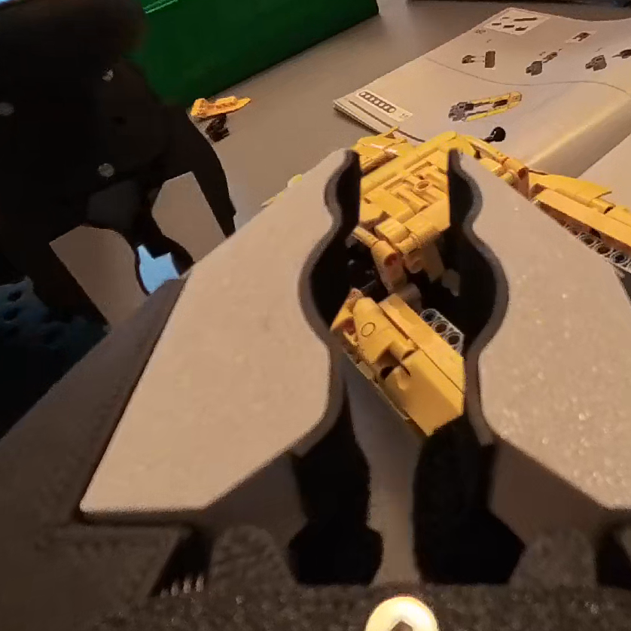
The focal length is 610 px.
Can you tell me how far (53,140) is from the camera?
259 millimetres

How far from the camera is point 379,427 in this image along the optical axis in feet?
0.834

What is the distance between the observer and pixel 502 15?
0.502 m

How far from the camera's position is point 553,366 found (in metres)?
0.077

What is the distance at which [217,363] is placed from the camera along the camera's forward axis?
3.35 inches

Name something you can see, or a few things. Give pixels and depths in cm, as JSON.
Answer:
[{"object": "yellow car model", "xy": [394, 350], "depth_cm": 21.5}]

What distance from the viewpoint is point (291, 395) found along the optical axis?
0.080 meters

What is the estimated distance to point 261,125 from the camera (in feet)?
1.755

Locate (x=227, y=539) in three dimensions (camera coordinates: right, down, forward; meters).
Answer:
(-0.008, 0.021, 0.066)

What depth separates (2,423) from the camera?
12.74 inches
